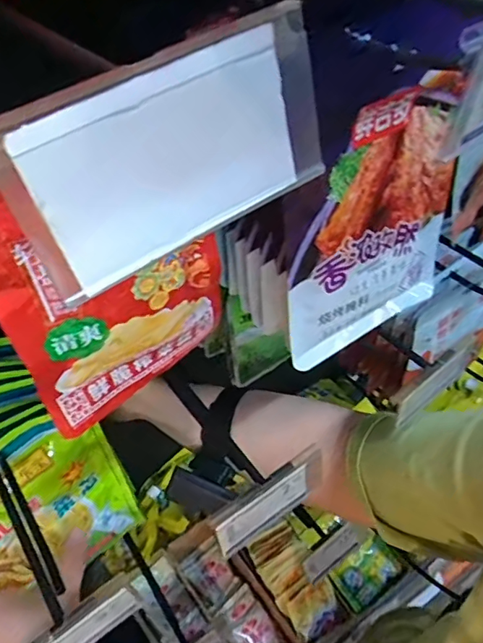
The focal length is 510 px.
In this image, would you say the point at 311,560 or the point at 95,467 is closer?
the point at 95,467

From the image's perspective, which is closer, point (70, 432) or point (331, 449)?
point (70, 432)

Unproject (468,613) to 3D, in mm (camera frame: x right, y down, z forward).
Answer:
(134, 173, 301)

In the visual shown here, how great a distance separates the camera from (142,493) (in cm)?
103.7

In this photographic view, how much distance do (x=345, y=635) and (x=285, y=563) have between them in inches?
6.46

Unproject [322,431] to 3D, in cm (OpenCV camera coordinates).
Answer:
(6.7, 9.1, 42.1)

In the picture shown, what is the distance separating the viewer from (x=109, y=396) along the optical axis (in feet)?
0.920

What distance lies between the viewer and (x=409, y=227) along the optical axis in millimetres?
304

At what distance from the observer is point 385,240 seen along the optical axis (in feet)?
0.986

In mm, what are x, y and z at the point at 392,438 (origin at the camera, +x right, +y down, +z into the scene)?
(109, 84, 367)

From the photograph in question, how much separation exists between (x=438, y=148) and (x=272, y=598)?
0.820 metres

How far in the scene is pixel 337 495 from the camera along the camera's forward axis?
0.416 meters

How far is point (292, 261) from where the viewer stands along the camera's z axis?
270 mm

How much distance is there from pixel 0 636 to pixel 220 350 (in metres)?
0.338

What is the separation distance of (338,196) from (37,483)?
12.22 inches

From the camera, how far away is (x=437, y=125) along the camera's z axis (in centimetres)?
27.7

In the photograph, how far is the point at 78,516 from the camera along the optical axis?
43.5 cm

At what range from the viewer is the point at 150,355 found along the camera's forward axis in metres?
0.287

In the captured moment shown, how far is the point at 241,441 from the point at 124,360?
196mm

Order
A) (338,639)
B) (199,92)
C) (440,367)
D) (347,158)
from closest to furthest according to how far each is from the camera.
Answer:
(199,92)
(347,158)
(440,367)
(338,639)

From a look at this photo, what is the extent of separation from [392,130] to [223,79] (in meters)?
0.172

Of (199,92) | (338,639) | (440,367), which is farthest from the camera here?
(338,639)
